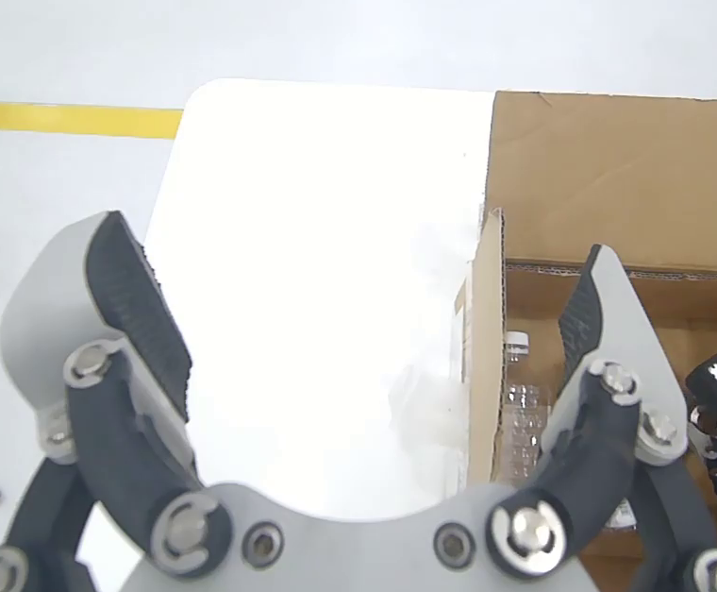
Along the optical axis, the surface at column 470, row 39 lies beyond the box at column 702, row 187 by 966 millimetres.
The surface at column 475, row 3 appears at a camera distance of 1283 millimetres.
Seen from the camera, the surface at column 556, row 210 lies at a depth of 311 millimetres.
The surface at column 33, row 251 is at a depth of 1215 millimetres.
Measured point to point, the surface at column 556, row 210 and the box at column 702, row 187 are 99 millimetres apart.
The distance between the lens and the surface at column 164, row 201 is 540 millimetres.
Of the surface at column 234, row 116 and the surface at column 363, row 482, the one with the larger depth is the surface at column 234, row 116.
